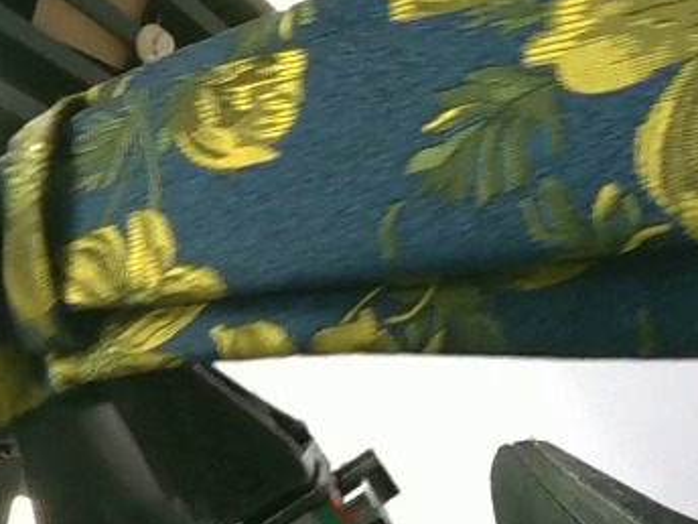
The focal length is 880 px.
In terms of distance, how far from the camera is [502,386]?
2.580 ft

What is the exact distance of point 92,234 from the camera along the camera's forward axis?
0.500ft

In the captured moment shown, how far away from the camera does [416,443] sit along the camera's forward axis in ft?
2.644

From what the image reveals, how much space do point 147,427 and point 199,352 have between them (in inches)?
1.29

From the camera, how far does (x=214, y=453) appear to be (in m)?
0.177

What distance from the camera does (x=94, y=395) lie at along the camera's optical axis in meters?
0.175

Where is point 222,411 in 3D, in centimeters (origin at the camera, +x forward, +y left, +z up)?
(17.8, 2.6, -3.1)

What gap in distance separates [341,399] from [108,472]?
69.4 cm

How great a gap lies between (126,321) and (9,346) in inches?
1.07

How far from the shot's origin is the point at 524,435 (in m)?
0.767

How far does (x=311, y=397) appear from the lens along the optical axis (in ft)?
2.872

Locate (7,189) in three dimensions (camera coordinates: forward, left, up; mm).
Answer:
(164, 65, 14)

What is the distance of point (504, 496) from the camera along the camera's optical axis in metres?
0.144

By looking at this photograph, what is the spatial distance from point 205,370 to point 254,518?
0.032 meters

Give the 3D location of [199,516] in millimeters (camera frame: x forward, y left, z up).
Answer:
(175, 31, -52)

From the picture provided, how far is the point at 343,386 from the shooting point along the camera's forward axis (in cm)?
86.6
